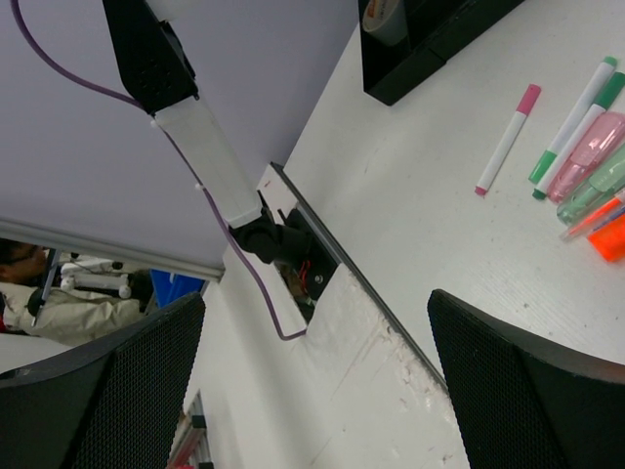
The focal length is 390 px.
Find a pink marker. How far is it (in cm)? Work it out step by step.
Pixel: (530, 97)
Opposite edges: (478, 193), (536, 85)
Apparent span = sqrt((536 - 478)^2 + (193 - 85)^2) = 123 px
Real span ≈ 12.2 cm
Distance = focal length * real span / apparent span = 390 * 12.2 / 123 = 38.7 cm
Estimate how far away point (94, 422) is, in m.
0.08
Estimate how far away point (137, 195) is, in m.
0.79
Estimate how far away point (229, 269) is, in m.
0.91
